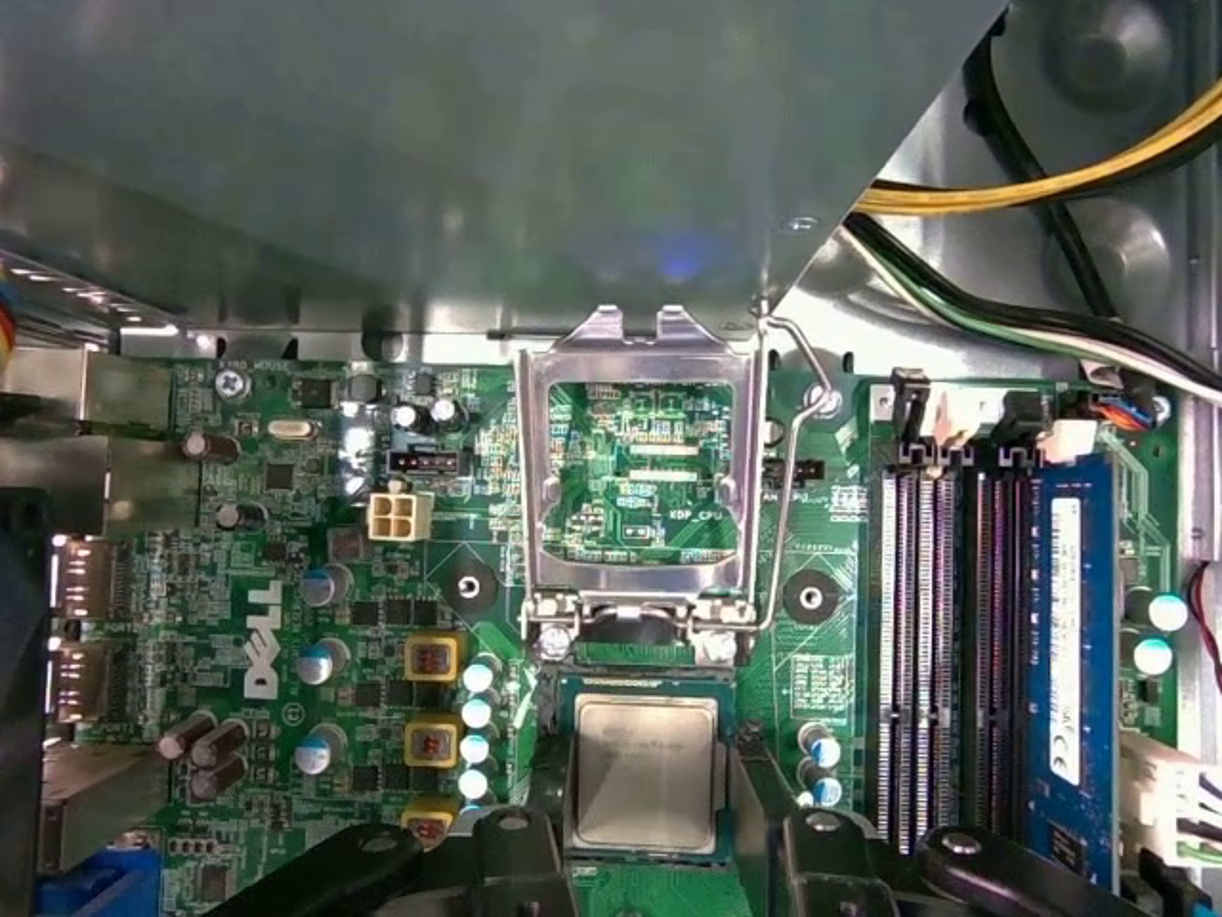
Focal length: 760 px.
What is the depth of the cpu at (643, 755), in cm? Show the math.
Real span ≈ 4.0 cm
Edges: (642, 859), (645, 670)
Span in pixels = √((645 − 642)² + (859 − 670)²) = 189 px
Distance = focal length × real span ÷ span in pixels = 760 × 4.0 ÷ 189 = 16.1 cm
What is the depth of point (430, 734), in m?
0.160
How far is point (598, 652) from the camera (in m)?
0.167
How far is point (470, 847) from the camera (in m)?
0.105
